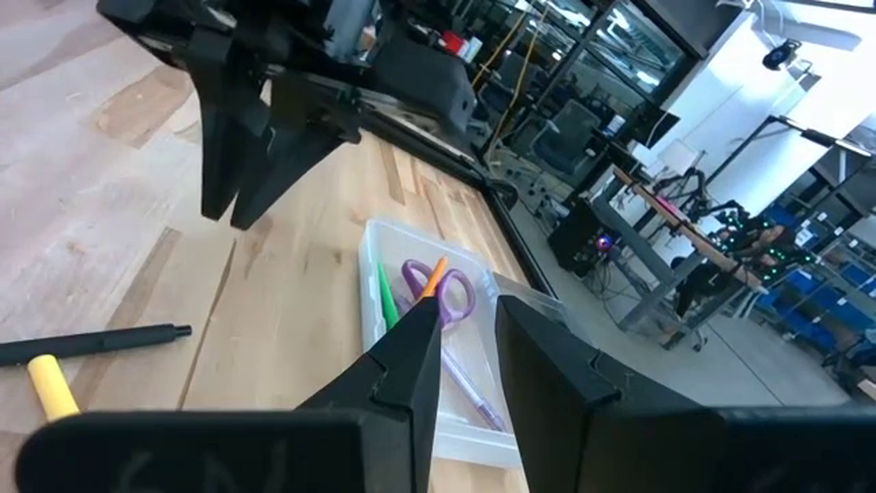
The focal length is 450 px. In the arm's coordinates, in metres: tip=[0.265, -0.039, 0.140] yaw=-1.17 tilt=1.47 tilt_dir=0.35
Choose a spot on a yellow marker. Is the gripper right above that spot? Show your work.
Yellow marker: at (44, 369)
Where the gripper would land: below the picture
Error right in the picture ≈ -0.119 m
Error up in the picture ≈ 0.053 m
Picture right, in the arm's axes = (cos(yaw), sin(yaw)) = (cos(-1.17), sin(-1.17)) = (0.390, -0.921)
Picture up, in the arm's axes = (-sin(yaw), cos(yaw)) = (0.921, 0.390)
Move = error right × picture right + error up × picture up = -0.119 × (0.390, -0.921) + 0.053 × (0.921, 0.390) = (0.002, 0.130) m
Target = tip + move = (0.265, -0.039) + (0.002, 0.130) = (0.267, 0.091) m
Distance to move = √(0.002² + 0.130²) = 0.130 m
Lined up (within 0.02 m)? 0.130 ≥ 0.02, so no
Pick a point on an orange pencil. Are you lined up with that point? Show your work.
Orange pencil: at (442, 260)
Where the gripper would land: below the picture
Error right in the picture ≈ 0.066 m
Error up in the picture ≈ 0.282 m
Picture right, in the arm's axes = (cos(yaw), sin(yaw)) = (cos(-1.17), sin(-1.17)) = (0.390, -0.921)
Picture up, in the arm's axes = (-sin(yaw), cos(yaw)) = (0.921, 0.390)
Move = error right × picture right + error up × picture up = 0.066 × (0.390, -0.921) + 0.282 × (0.921, 0.390) = (0.285, 0.049) m
Target = tip + move = (0.265, -0.039) + (0.285, 0.049) = (0.550, 0.010) m
Distance to move = √(0.285² + 0.049²) = 0.289 m
Lined up (within 0.02 m)? 0.289 ≥ 0.02, so no
